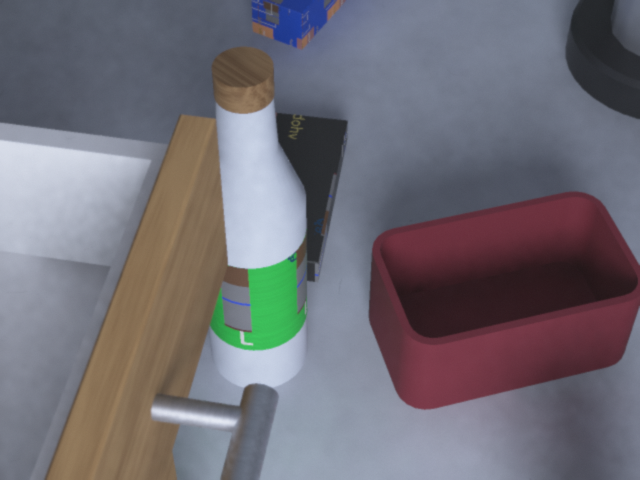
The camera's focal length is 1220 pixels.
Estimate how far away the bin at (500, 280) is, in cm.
74.4
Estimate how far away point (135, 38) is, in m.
0.96
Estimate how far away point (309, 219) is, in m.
0.81
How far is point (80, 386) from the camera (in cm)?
32.2
